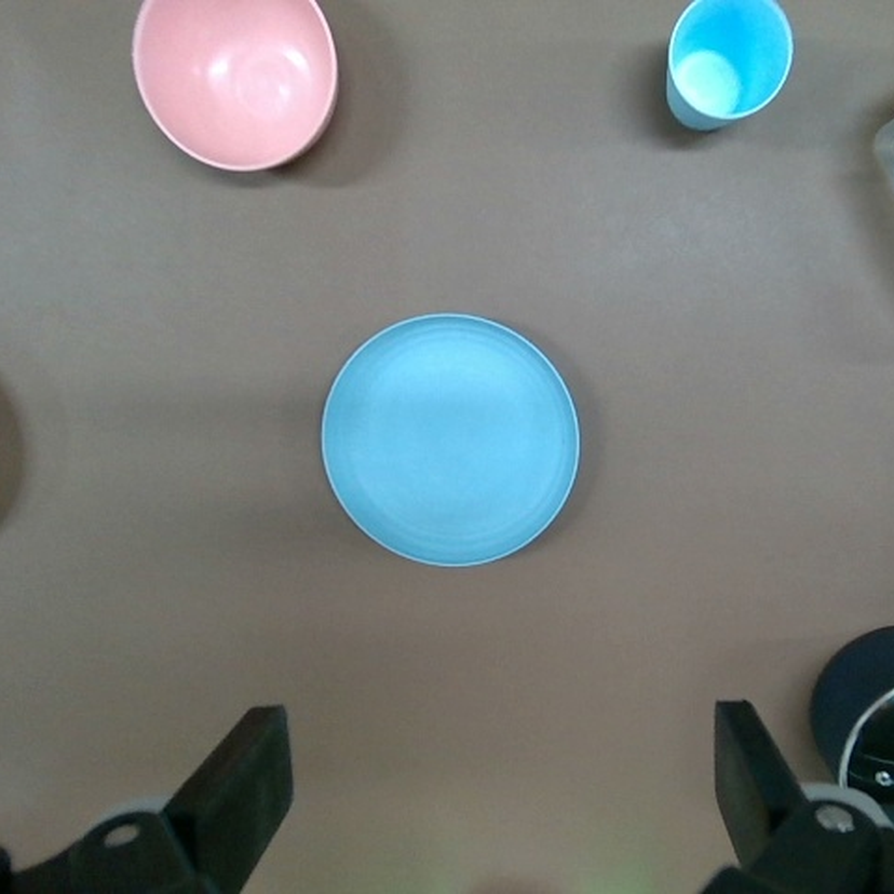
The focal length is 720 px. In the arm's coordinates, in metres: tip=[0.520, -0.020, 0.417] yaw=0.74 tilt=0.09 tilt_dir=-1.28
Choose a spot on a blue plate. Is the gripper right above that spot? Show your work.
Blue plate: pixel (449, 418)
Spot straight below the gripper: (552, 425)
Error right in the picture ~ -0.081 m
Error up in the picture ~ 0.006 m
Picture right, in the arm's axes = (cos(yaw), sin(yaw)) = (cos(0.74), sin(0.74)) = (0.738, 0.674)
Picture up, in the arm's axes = (-sin(yaw), cos(yaw)) = (-0.674, 0.738)
Move = error right * picture right + error up * picture up = -0.081 * (0.738, 0.674) + 0.006 * (-0.674, 0.738) = (-0.064, -0.050) m
New position = tip + move = (0.520, -0.020) + (-0.064, -0.050) = (0.456, -0.070) m
Distance to move = sqrt((-0.064)**2 + (-0.050)**2) = 0.081 m
Lined up (within 0.02 m)? 0.081 >= 0.02, so no
